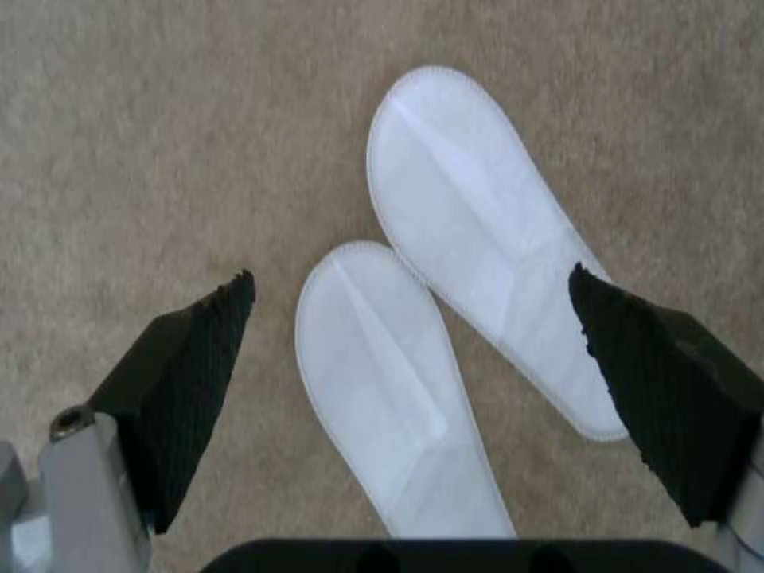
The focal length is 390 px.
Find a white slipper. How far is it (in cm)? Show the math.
Location: (468, 212)
Edges: (445, 299), (569, 221)
Apparent size = √((569 - 445)² + (299 - 221)²) = 146 px
Actual size ≈ 11.1 cm
Distance = focal length × actual size / apparent size = 390 × 11.1 / 146 = 29.7 cm
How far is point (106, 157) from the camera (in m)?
0.283
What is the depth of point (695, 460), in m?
0.080
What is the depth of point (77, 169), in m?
0.282
